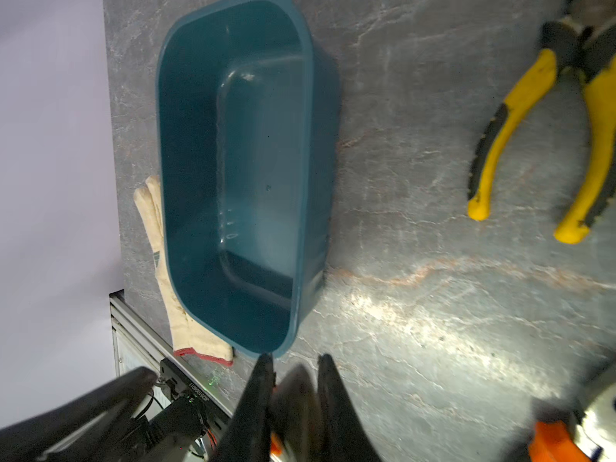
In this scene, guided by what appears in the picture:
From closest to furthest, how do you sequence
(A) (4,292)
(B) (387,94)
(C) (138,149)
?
(B) (387,94) < (C) (138,149) < (A) (4,292)

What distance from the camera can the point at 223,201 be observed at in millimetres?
281

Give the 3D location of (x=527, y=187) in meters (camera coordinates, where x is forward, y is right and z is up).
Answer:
(0.159, 0.127, 0.024)

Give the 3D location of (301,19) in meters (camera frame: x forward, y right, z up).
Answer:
(0.141, -0.004, 0.109)

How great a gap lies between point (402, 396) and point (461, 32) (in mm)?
248

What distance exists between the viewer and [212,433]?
38.7cm

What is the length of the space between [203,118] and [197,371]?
0.355 metres

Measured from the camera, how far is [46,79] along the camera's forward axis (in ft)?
1.190

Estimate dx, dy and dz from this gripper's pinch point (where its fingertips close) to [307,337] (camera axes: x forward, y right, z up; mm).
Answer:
(170, 4, -52)

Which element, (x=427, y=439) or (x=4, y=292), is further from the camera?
(x=4, y=292)

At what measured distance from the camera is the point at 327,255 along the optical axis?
0.235 metres

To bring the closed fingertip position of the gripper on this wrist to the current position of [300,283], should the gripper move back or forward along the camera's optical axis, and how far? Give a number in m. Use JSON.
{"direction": "forward", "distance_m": 0.080}

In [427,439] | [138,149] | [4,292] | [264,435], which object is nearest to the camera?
[264,435]

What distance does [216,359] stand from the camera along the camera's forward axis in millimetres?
342

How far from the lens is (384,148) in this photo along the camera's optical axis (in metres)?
0.194

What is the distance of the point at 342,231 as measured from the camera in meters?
0.224

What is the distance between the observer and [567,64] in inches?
5.23

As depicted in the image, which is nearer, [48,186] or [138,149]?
[138,149]

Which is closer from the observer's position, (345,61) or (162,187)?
(345,61)

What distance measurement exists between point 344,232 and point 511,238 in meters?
0.109

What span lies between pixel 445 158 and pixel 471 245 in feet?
0.185

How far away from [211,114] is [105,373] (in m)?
0.665

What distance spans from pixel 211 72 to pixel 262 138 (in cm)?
7.3

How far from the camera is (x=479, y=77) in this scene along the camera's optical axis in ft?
0.524

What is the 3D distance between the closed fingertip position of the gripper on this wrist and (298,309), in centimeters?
8.6

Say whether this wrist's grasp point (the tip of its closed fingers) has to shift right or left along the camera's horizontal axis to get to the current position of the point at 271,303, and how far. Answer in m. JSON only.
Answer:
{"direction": "left", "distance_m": 0.033}

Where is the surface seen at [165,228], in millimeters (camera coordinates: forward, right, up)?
(243, -139, 3)
